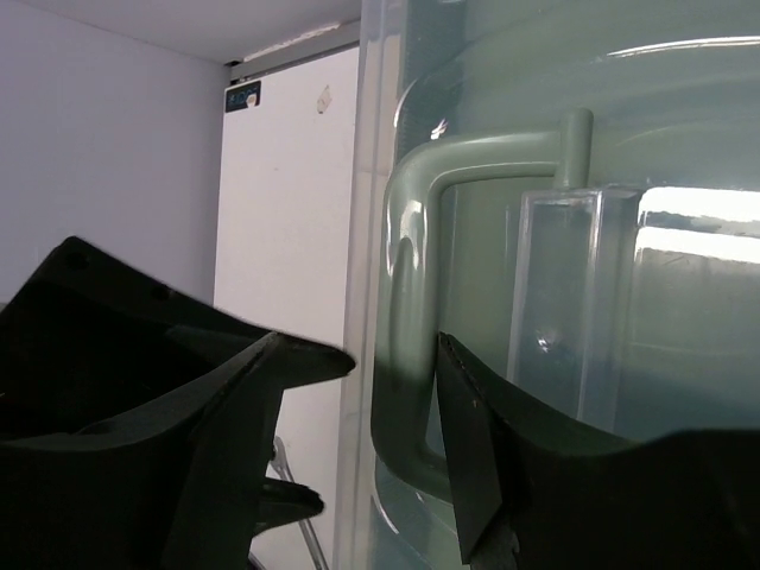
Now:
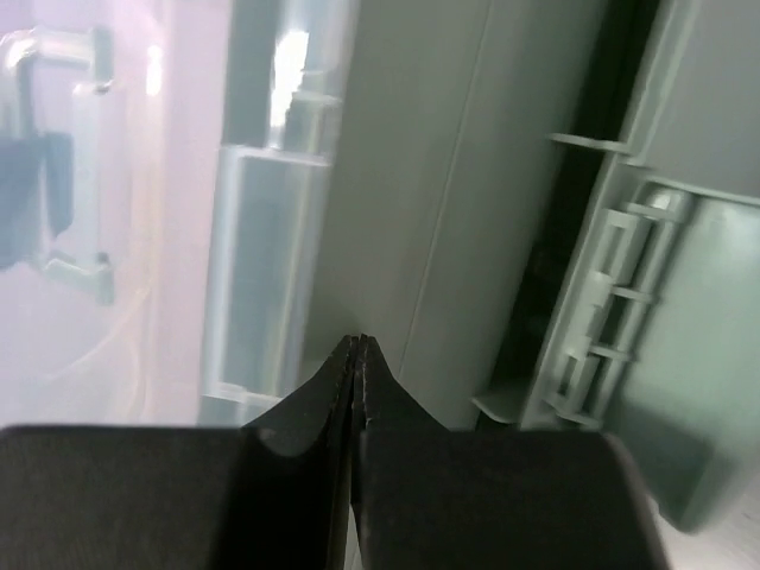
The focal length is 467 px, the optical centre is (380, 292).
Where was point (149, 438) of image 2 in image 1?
on the gripper
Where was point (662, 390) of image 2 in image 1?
out of view
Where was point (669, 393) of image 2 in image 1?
out of view
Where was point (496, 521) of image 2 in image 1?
on the gripper
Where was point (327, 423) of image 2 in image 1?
on the gripper
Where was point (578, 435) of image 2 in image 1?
on the gripper
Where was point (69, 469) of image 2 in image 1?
on the gripper
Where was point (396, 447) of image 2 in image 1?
on the gripper
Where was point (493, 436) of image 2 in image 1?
on the gripper
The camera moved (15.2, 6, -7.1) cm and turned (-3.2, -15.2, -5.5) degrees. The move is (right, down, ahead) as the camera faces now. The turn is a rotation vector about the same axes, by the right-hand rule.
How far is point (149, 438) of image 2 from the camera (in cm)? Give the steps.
In image 1: it moves with the camera, so can't triangulate
Estimated depth ≈ 3.3 cm
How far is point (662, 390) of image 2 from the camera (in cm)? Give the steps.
In image 1: out of view, so can't triangulate
Estimated depth ≈ 12.6 cm
